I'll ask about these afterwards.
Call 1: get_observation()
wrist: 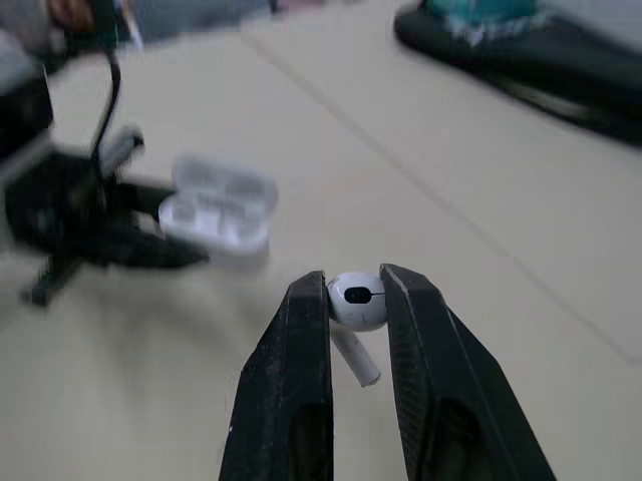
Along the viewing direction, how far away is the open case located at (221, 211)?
Relative to the camera, the open case located at (221, 211) sits at a depth of 7.4 inches.
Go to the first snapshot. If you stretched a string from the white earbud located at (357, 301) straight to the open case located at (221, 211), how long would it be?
A string stretched from the white earbud located at (357, 301) to the open case located at (221, 211) would measure 4.4 inches.
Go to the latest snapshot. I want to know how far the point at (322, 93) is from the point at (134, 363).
distance from the point at (322, 93) to the point at (134, 363) is roughly 13.9 inches
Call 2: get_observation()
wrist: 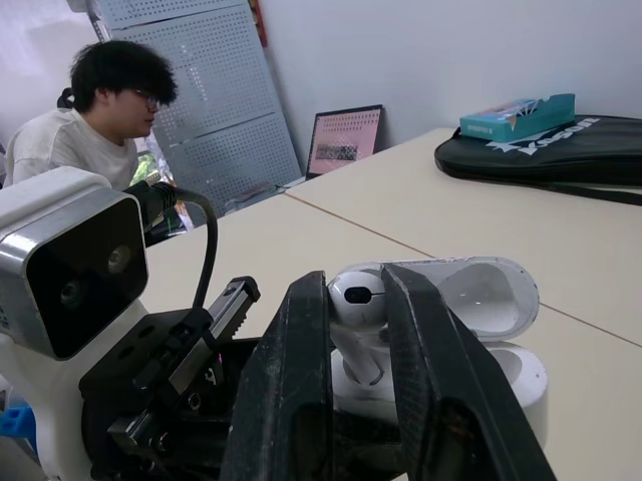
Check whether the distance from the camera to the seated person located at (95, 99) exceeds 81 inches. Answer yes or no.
No.
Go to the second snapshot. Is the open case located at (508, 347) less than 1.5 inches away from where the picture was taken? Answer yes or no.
No.
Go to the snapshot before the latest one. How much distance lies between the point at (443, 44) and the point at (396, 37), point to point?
The Euclidean distance from the point at (443, 44) to the point at (396, 37) measures 3.1 inches.
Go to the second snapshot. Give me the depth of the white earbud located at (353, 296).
The camera sees the white earbud located at (353, 296) at a depth of 3.7 inches.
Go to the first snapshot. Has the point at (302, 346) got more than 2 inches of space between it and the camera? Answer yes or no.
Yes.
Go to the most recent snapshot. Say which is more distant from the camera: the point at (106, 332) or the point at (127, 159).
Of the pair the point at (106, 332) and the point at (127, 159), the one farther out is the point at (127, 159).
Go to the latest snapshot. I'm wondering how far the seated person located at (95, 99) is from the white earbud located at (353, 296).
The vector from the white earbud located at (353, 296) to the seated person located at (95, 99) has a length of 42.5 inches.
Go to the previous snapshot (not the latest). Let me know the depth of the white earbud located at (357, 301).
The distance from the camera to the white earbud located at (357, 301) comes out to 3.7 inches.
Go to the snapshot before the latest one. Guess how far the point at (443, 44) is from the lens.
From the lens, the point at (443, 44) is about 20.2 inches away.
